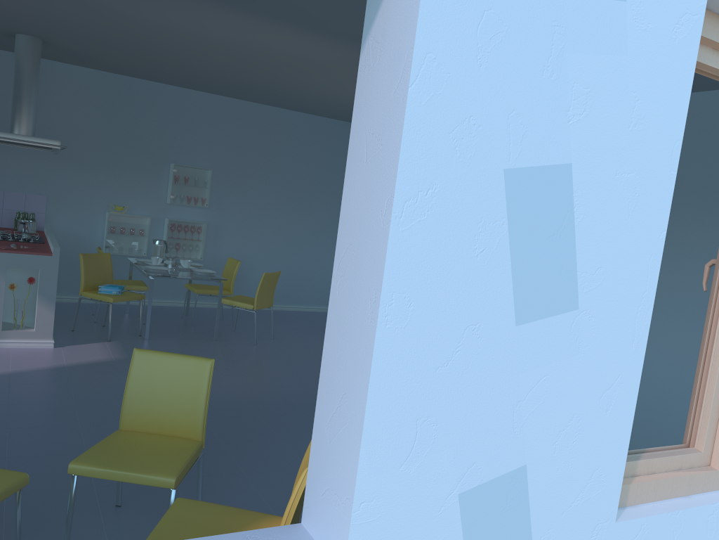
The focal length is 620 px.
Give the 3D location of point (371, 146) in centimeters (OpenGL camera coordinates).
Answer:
(2, 23, -118)

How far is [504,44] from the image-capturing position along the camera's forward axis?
1.16 m

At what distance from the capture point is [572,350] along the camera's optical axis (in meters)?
1.37

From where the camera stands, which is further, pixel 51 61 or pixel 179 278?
pixel 51 61

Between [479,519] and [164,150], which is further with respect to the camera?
[164,150]

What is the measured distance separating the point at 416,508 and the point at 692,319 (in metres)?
3.47

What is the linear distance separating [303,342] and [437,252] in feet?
17.2

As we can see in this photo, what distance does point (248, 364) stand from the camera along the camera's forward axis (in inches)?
205

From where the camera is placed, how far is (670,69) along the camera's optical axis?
1391 mm

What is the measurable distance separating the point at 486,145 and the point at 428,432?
1.84 feet

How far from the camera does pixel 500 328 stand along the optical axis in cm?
126

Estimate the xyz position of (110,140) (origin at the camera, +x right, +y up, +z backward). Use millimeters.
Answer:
(-2698, 1397, -6750)

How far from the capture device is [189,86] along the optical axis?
6857 mm

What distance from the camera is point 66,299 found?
676cm

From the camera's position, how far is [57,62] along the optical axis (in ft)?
21.0

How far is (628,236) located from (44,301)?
4.65 metres

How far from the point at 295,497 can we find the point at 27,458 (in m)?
2.00

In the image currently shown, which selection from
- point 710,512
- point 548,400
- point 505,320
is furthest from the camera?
point 710,512

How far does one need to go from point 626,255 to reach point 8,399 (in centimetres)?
366

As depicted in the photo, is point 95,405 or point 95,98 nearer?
point 95,405

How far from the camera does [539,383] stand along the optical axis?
1336mm

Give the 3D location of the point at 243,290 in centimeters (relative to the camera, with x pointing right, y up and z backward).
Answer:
(-144, -26, -771)

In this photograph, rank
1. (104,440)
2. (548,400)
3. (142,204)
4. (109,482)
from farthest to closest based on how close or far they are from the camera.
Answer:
(142,204) → (109,482) → (104,440) → (548,400)
